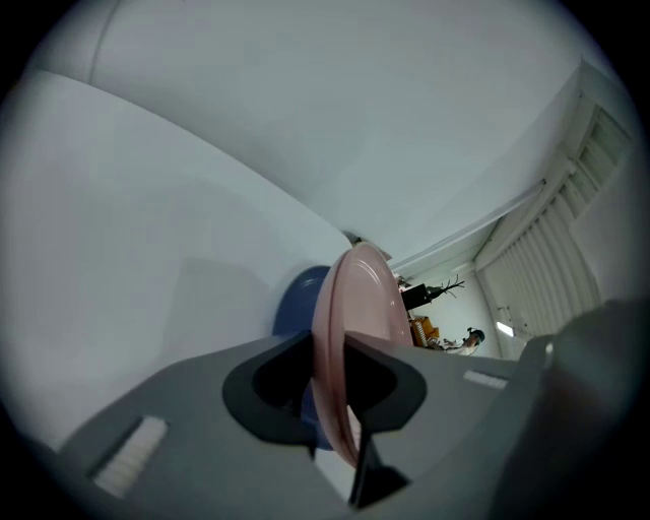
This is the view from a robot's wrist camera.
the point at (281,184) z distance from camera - 42.9 centimetres
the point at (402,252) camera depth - 113.0 centimetres
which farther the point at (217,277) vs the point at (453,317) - The point at (453,317)
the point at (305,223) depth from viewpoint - 32.9 centimetres
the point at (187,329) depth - 10.2 centimetres
